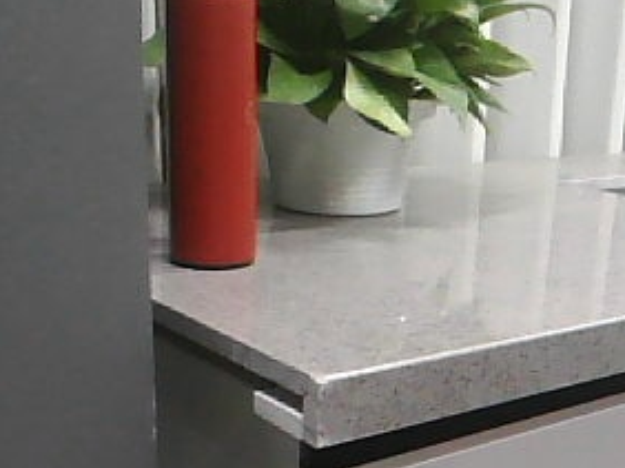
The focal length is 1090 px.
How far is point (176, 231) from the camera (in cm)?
92.6
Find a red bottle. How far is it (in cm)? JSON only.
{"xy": [213, 103], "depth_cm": 88.2}
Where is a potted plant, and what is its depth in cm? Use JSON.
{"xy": [340, 14], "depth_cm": 111.4}
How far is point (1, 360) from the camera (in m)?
0.552
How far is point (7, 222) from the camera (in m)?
0.535
